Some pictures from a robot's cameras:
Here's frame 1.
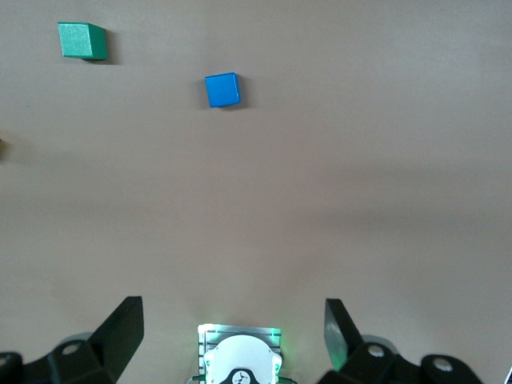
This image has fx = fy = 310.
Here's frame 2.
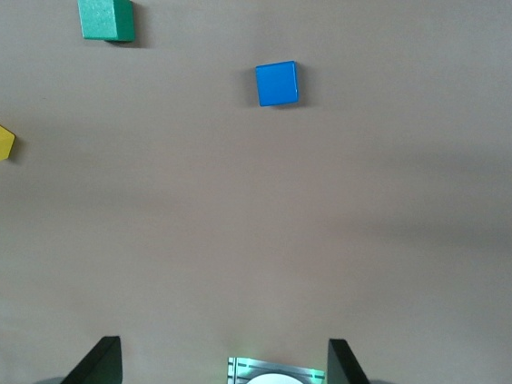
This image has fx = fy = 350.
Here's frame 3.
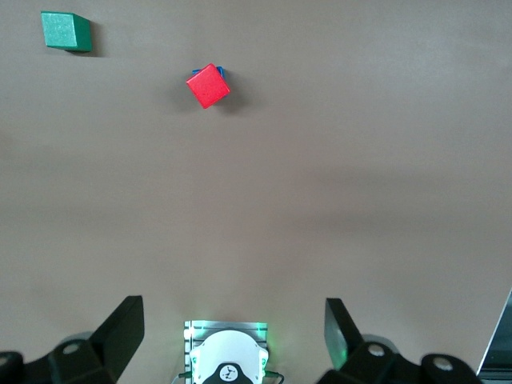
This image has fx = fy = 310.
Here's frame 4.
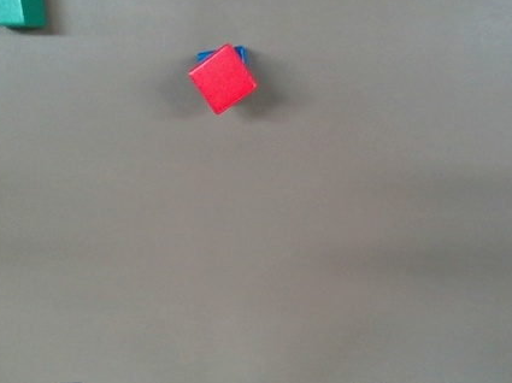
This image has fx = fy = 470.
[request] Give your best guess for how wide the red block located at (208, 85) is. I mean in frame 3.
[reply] I'd say 48 mm.
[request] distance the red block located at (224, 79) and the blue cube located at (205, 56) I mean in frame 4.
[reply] roughly 59 mm
